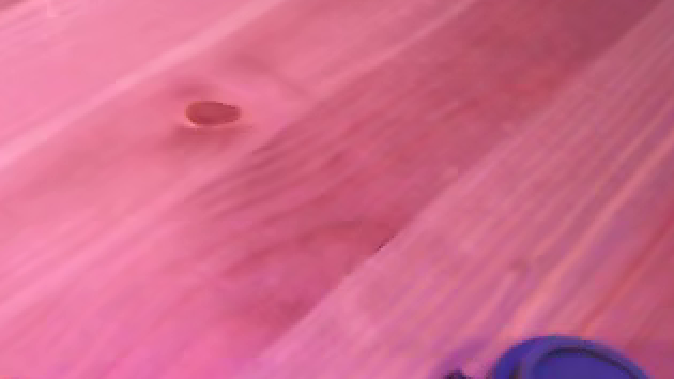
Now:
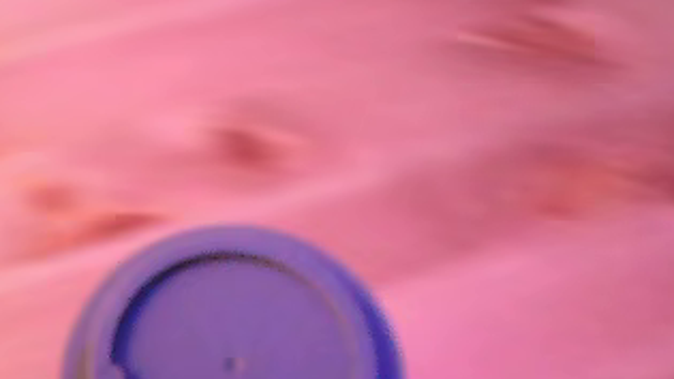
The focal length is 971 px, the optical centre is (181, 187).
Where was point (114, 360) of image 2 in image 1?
moved
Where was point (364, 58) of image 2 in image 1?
out of view
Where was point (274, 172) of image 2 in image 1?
out of view
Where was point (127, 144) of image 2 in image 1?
out of view
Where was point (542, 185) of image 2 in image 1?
out of view
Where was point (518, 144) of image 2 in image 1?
out of view
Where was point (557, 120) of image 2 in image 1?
out of view
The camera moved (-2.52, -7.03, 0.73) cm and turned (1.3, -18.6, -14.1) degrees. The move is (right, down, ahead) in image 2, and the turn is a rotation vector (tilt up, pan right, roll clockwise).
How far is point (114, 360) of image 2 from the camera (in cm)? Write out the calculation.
In image 1: it moved, so can't triangulate
Estimated depth: about 9.7 cm
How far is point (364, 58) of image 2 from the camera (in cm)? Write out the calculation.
In image 1: out of view, so can't triangulate
Estimated depth: about 35.3 cm
